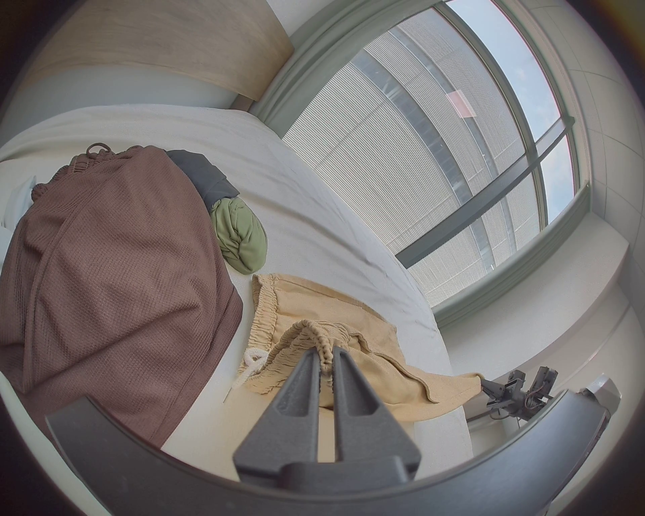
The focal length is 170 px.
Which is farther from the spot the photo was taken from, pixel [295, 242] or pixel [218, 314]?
pixel [295, 242]
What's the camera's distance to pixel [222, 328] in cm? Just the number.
17.9
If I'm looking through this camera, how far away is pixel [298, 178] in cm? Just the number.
69.2
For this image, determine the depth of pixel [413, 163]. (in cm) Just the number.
105.2
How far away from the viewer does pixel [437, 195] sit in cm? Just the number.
116.4
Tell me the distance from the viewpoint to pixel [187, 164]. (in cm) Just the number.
20.8
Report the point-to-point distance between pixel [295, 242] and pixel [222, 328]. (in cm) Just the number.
25.9
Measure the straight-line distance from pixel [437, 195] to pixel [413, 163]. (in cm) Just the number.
33.5
